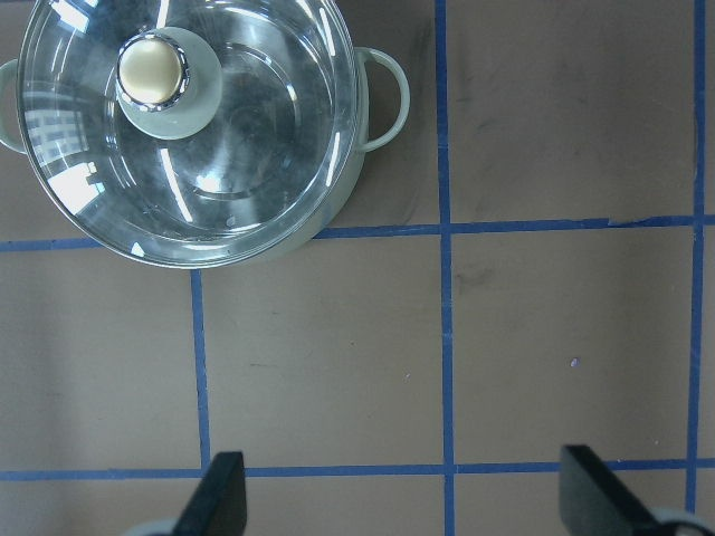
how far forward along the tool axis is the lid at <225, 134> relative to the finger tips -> Something like 262 mm.
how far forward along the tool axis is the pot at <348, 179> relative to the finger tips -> Something like 239 mm.
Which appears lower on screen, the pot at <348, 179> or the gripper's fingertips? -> In the 2D image, the gripper's fingertips appear lower than the pot at <348, 179>.
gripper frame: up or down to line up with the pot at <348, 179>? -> Go up.
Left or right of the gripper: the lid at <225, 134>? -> left
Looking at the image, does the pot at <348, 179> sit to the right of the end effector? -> no
